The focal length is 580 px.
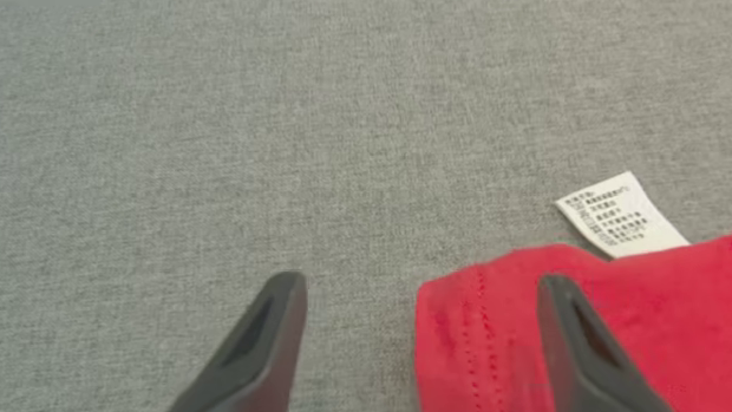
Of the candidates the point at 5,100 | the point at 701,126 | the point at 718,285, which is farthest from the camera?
the point at 5,100

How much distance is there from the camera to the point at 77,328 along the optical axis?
0.161 meters

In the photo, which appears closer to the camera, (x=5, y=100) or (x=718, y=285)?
(x=718, y=285)

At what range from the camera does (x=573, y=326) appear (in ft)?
0.291

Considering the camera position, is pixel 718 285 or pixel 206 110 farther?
pixel 206 110

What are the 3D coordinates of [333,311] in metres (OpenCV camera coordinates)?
(-0.009, 0.028, 0.154)

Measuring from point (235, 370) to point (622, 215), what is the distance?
0.399 feet

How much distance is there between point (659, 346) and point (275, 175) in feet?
0.387

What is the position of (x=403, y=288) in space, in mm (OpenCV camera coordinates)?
(10, 23, 155)

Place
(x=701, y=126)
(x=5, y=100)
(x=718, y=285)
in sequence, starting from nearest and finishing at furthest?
1. (x=718, y=285)
2. (x=701, y=126)
3. (x=5, y=100)

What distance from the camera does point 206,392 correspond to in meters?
0.080

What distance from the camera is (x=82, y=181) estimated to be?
19.1cm

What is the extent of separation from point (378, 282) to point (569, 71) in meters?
0.099

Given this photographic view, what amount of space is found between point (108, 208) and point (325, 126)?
0.072 meters

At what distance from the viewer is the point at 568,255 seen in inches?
5.85

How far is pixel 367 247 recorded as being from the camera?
164 mm

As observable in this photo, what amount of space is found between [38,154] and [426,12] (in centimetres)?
14.3

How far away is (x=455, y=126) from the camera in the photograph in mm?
185

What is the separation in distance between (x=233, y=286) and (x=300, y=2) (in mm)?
120

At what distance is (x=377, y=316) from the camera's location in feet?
0.497

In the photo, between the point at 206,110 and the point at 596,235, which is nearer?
the point at 596,235

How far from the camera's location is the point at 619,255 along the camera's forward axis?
153 millimetres

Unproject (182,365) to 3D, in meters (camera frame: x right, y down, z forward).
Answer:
(-0.048, 0.042, 0.151)
